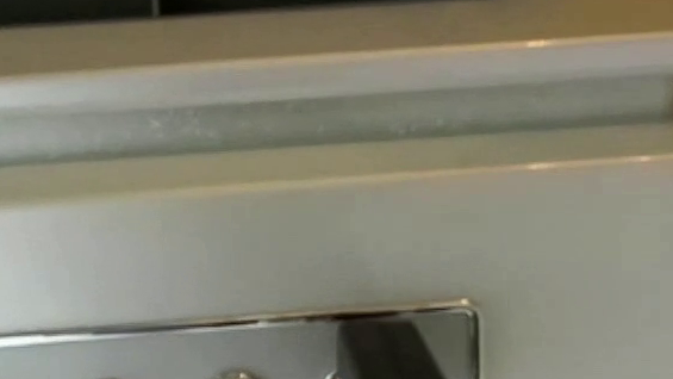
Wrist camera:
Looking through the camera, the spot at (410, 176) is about 18 centimeters away.
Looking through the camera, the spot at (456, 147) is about 19 centimeters away.
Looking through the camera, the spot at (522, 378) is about 19 centimeters away.
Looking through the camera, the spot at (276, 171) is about 18 centimeters away.
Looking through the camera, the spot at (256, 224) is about 17 centimeters away.
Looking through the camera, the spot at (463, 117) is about 19 centimeters away.
